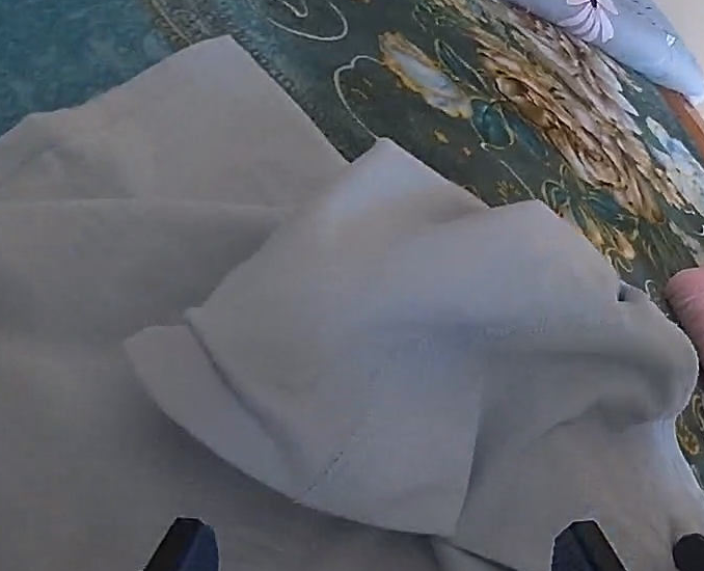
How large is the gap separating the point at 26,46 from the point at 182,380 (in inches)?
7.58

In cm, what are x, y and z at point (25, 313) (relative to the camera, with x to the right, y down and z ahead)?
(-10.0, 0.6, 17.7)

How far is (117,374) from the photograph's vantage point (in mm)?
183

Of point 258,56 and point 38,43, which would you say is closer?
point 38,43

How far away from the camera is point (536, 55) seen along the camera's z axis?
62.1cm

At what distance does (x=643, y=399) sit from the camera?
0.22 metres

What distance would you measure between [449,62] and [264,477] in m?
0.40

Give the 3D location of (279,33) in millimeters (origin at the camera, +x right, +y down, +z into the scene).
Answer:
(-44, -151, 360)

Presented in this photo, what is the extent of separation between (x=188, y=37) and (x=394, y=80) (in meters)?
0.14

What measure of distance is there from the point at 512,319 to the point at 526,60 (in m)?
0.48

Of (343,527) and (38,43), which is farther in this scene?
(38,43)

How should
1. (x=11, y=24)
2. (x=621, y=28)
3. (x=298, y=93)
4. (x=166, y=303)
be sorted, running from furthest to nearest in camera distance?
(x=621, y=28) > (x=298, y=93) > (x=11, y=24) > (x=166, y=303)

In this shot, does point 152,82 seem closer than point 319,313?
No

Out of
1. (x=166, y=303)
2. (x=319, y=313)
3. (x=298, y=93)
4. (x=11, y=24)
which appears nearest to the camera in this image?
(x=319, y=313)

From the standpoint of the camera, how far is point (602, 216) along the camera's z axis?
1.546 feet

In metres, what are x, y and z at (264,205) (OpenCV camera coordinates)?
(-0.035, -0.033, 0.255)

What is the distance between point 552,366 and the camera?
7.92 inches

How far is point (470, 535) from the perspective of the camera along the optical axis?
19.0 centimetres

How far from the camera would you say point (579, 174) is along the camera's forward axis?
48.9 centimetres

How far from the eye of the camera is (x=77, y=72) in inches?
10.07

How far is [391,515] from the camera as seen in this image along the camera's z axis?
6.64 inches

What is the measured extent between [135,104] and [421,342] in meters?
0.17

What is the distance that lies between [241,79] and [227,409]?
195 millimetres
